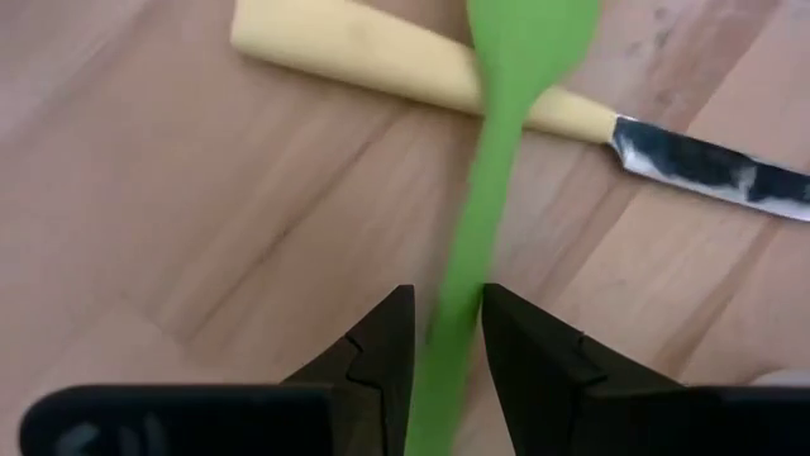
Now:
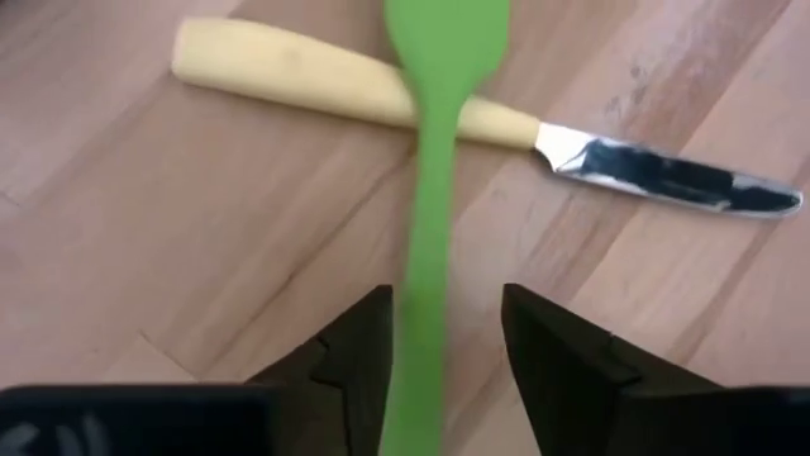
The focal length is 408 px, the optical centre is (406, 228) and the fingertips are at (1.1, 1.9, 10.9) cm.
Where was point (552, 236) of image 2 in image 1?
[553, 212]
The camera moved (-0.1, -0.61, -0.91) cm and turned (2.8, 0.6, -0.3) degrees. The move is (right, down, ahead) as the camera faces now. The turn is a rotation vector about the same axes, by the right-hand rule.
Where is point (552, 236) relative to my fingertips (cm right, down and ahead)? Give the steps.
Match in image 1: (553, 212)
Lens distortion: small
Corrected for the turn = (553, 212) rotated by (-2.8, -0.6, 0.3) degrees = (548, 233)
Shift in x = 548 - 552 = -4 px, too small to triangulate
Estimated depth ≈ 12.0 cm
Right of the camera = (x - centre x) · depth / focal length = (552 - 406) · 12.0 / 408 = 4.3 cm
Down from the camera = (y - centre y) · depth / focal length = (236 - 228) · 12.0 / 408 = 0.2 cm
Offset = (right, down, depth) - fingertips = (4.3, 0.2, 12.0) - (1.1, 1.9, 10.9) = (3.2, -1.7, 1.1) cm
Would closing now pinch that exact spot? no
